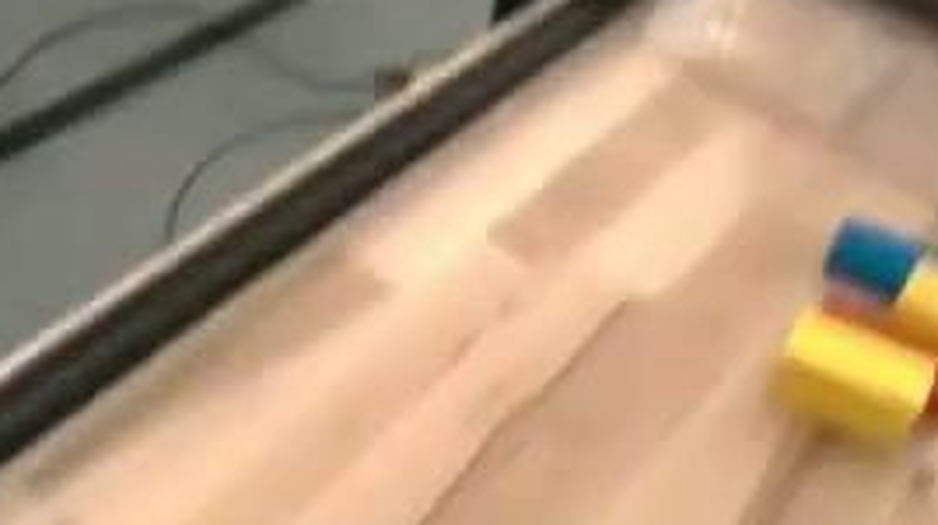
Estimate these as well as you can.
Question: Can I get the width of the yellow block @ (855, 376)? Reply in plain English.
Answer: Probably around 5.8 cm.

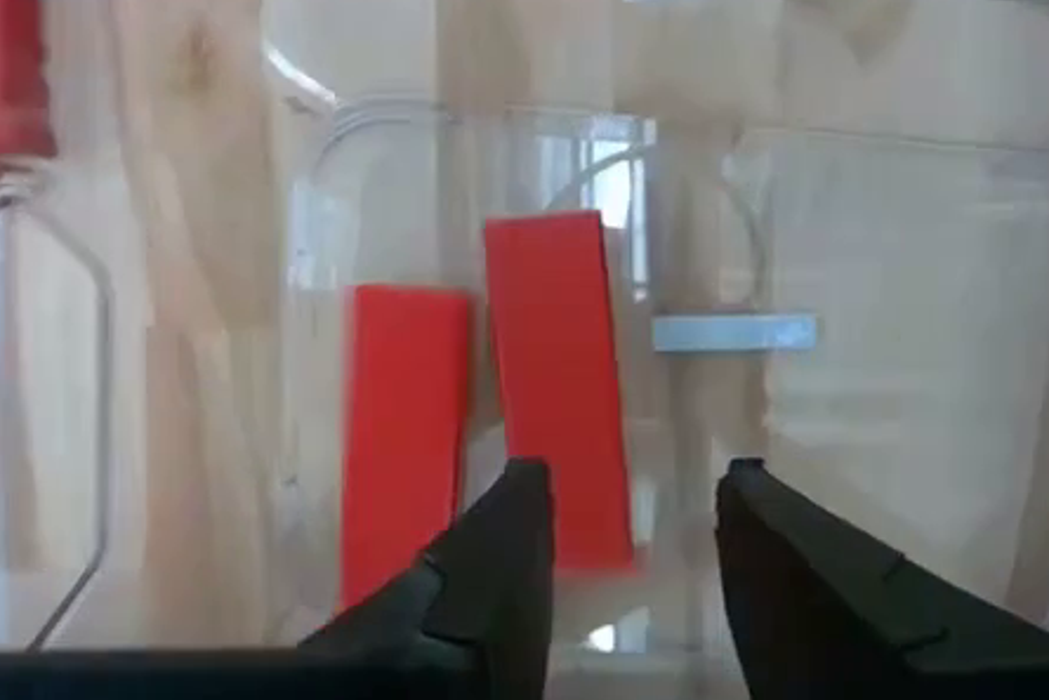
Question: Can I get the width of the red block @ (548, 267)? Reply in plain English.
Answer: Probably around 3.0 cm.

